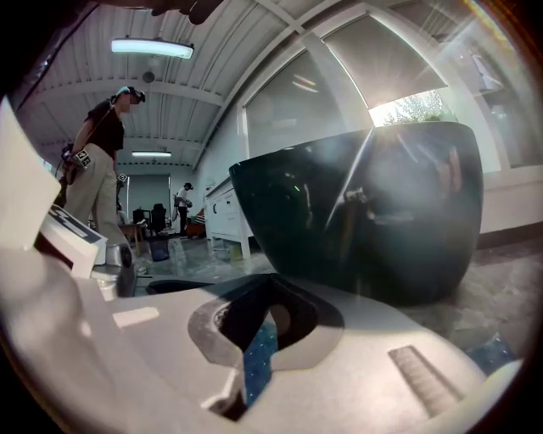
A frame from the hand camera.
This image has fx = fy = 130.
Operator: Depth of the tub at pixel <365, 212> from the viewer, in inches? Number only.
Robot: 11.4
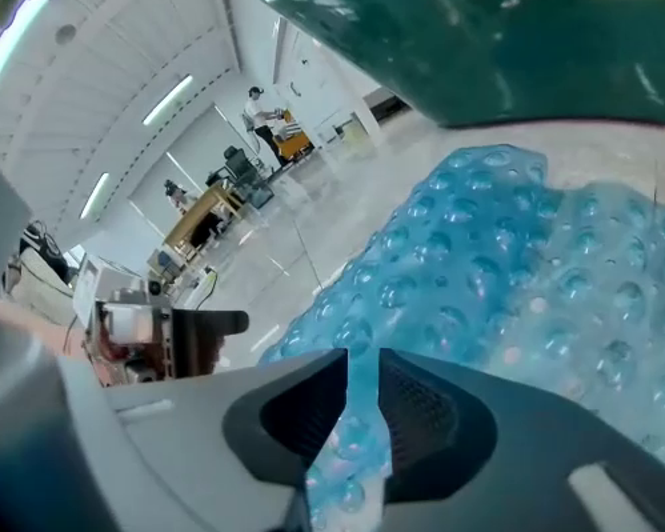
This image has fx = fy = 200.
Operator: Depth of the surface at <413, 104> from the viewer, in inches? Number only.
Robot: 15.1
